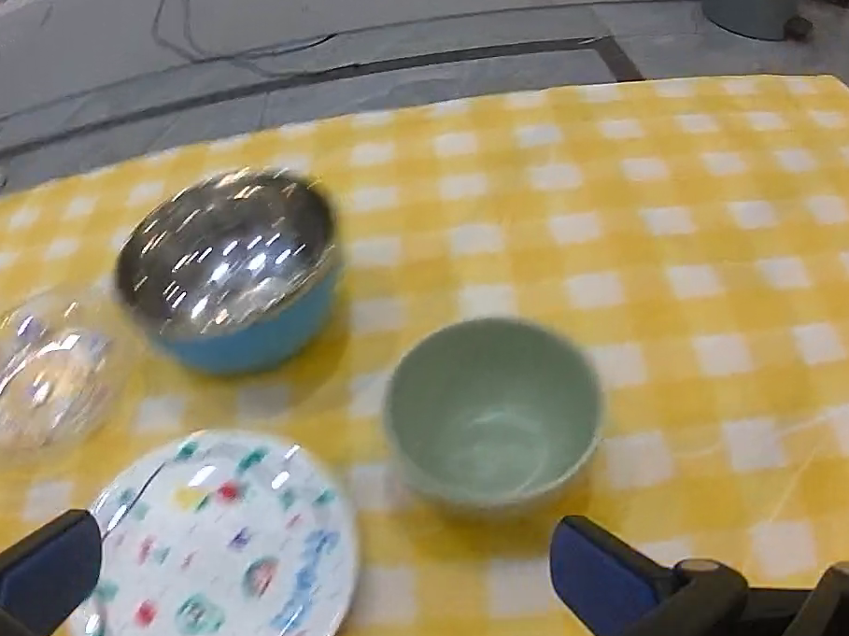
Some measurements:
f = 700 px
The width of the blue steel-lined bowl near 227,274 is 0.117 meters.
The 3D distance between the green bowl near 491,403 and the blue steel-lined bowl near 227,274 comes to 0.167 meters.
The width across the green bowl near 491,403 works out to 0.093 meters.
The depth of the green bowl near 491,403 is 0.324 meters.
